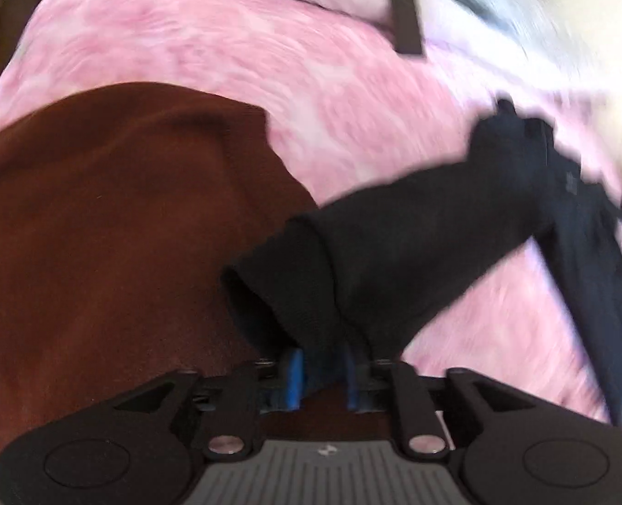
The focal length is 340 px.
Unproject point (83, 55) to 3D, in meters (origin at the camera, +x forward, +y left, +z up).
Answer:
(0.225, 0.217, 0.186)

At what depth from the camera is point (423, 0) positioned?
1.650ft

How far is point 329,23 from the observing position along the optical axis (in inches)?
18.25

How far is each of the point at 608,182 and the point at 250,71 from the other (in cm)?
147.5

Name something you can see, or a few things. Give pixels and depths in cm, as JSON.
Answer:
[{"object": "maroon garment", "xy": [104, 224], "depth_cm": 16.3}]

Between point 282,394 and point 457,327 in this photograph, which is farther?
point 457,327

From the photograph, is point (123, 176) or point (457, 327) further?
point (457, 327)

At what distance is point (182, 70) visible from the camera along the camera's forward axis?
273 millimetres

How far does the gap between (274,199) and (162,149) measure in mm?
82

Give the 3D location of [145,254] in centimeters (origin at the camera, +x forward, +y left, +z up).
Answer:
(16.3, 8.7, -0.1)

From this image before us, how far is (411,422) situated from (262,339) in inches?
3.80

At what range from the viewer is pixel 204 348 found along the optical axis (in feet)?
0.509

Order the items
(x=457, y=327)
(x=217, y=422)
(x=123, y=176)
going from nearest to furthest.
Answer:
(x=217, y=422) → (x=123, y=176) → (x=457, y=327)

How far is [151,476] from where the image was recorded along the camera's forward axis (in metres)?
0.047

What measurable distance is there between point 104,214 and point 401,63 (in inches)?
20.58

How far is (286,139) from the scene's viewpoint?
0.307 meters

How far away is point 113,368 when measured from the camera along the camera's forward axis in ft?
0.429

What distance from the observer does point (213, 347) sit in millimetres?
156
